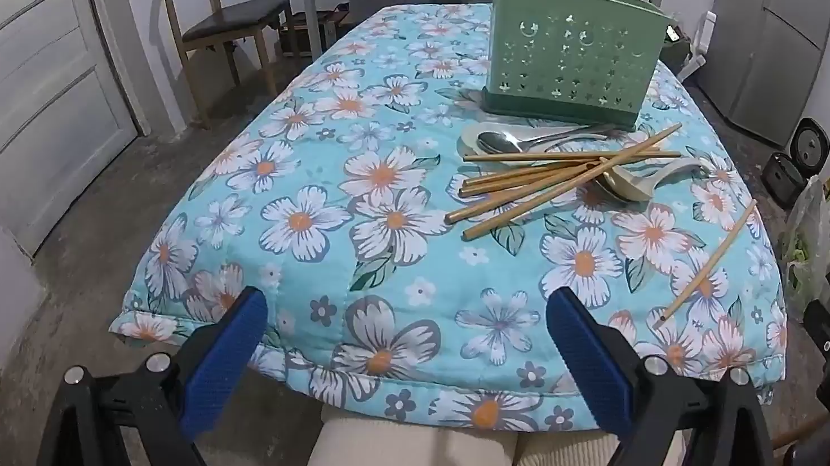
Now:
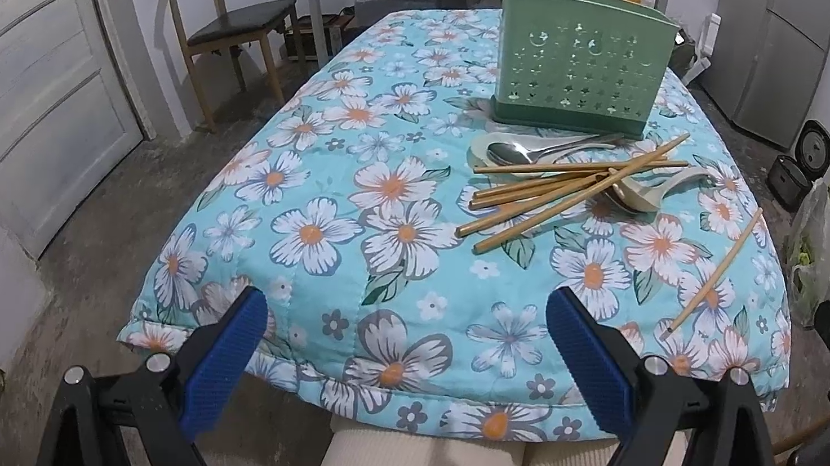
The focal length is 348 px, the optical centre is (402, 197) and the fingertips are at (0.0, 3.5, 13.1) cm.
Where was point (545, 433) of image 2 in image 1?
[537, 422]
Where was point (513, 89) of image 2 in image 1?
[503, 80]
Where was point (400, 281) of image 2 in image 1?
[389, 267]
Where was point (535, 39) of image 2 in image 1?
[526, 30]
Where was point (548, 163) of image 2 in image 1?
[539, 152]
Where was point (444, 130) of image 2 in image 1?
[435, 120]
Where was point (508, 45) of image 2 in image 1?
[499, 36]
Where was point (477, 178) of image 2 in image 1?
[467, 166]
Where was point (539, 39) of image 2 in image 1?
[530, 30]
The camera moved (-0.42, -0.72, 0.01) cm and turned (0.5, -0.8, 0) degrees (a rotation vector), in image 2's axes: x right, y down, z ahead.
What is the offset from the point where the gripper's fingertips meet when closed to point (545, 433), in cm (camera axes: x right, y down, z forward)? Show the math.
In image 1: (537, 422)
Lens distortion: too large to triangulate
Estimated depth ≈ 15.9 cm
Right of the camera ≈ 8.5 cm
Down from the camera ≈ 14.0 cm
Offset = (right, down, depth) − fingertips = (8.5, 14.0, 15.9) − (0.0, 3.5, 13.1) = (8.5, 10.5, 2.8) cm
Between the fingers? no
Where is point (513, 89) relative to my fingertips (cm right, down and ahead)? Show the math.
In image 1: (503, 80)
Lens distortion: small
Without the rotation = (503, 80) rotated by (-0.5, 0.8, 0) degrees = (508, 83)
Parallax in y = 83 − 89 = -6 px, too small to triangulate
Estimated depth ≈ 32.6 cm
Right of the camera ≈ 11.1 cm
Down from the camera ≈ -10.9 cm
Offset = (right, down, depth) − fingertips = (11.1, -10.9, 32.6) − (0.0, 3.5, 13.1) = (11.1, -14.4, 19.5) cm
Between the fingers? no
